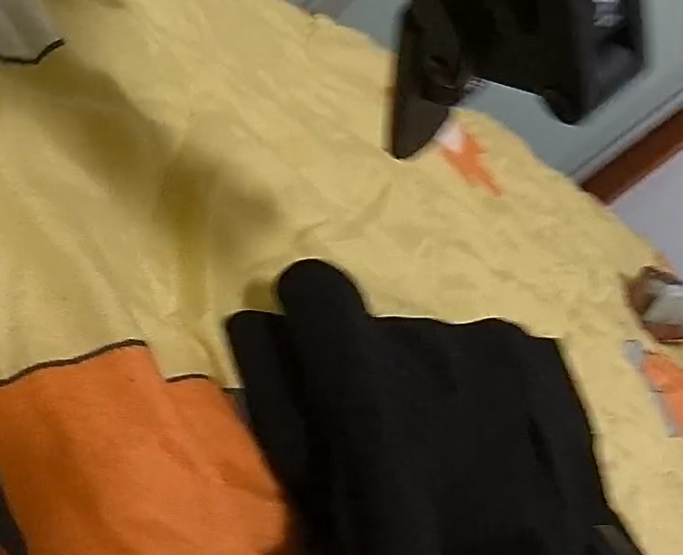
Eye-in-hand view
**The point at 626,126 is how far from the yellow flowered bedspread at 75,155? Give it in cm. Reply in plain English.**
Straight-line distance, the yellow flowered bedspread at 75,155 to the point at 626,126: 119.9 centimeters.

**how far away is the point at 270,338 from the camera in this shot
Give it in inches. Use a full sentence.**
The point at 270,338 lies at roughly 6.5 inches from the camera.

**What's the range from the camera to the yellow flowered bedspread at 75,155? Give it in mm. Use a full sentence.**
The camera is separated from the yellow flowered bedspread at 75,155 by 167 millimeters.

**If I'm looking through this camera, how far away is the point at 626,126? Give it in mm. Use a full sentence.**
The distance between the lens and the point at 626,126 is 1175 millimeters.

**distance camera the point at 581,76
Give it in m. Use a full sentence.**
The depth of the point at 581,76 is 0.091 meters.

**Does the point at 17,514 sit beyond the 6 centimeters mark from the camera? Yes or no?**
yes

